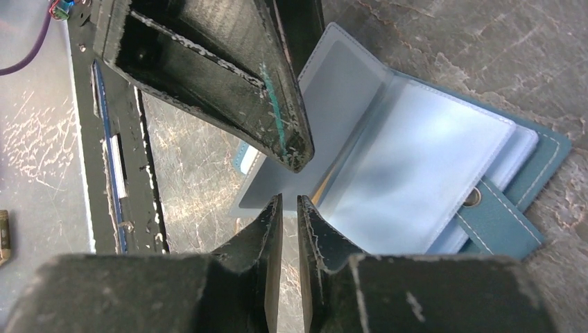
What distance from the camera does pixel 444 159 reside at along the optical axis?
0.135 metres

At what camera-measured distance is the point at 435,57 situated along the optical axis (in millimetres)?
155

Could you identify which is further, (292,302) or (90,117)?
(90,117)

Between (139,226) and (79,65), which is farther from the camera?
(79,65)

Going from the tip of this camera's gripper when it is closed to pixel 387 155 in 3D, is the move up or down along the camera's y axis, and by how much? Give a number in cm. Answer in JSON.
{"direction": "up", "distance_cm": 2.3}

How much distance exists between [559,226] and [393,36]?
120 millimetres

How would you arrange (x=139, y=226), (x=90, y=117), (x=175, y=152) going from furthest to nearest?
(x=90, y=117) > (x=139, y=226) > (x=175, y=152)

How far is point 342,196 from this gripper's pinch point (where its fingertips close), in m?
0.034

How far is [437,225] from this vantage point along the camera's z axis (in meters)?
0.136

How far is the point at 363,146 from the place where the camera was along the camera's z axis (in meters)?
0.162

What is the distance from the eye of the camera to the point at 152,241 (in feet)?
0.900

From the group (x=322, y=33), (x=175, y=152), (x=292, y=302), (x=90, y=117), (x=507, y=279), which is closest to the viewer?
(x=507, y=279)

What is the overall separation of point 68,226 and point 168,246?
19.0 cm

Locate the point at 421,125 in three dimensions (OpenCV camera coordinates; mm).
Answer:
(62, -20, 143)

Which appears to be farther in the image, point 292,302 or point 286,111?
point 292,302

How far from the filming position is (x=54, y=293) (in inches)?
1.22

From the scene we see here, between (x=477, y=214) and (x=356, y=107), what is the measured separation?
76mm

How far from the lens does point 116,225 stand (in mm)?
305

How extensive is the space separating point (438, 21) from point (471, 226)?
105 mm

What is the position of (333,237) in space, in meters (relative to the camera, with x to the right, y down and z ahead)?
(0.013, 0.021, 0.091)

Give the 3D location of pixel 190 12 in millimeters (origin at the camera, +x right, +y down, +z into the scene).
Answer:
(-36, -54, 104)

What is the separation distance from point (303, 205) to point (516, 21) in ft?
0.425

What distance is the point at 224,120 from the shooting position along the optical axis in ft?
0.386

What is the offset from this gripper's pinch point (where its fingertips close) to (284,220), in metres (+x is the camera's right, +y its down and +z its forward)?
(-0.004, 0.018, 0.048)

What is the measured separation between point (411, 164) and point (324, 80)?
0.191 feet

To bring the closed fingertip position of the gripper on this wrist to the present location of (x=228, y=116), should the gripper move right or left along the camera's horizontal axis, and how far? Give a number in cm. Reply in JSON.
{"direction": "left", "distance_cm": 2.4}

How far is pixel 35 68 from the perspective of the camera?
45.2 centimetres
